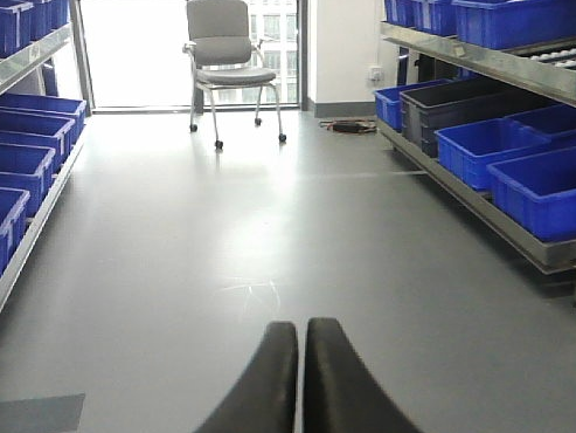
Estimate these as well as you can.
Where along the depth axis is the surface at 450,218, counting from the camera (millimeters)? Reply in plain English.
Along the camera's viewing axis, the surface at 450,218 is 2578 millimeters out.
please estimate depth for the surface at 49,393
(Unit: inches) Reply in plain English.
The estimated depth of the surface at 49,393 from the camera is 61.6 inches.
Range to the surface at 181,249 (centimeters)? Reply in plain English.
Looking through the camera, the surface at 181,249 is about 234.6 centimeters away.
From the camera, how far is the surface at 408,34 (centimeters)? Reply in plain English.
The surface at 408,34 lies at roughly 286.6 centimeters from the camera.
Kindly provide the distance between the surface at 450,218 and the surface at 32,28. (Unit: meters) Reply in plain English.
The direct distance between the surface at 450,218 and the surface at 32,28 works out to 1.908 meters.
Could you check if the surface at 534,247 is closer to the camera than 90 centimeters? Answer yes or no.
No
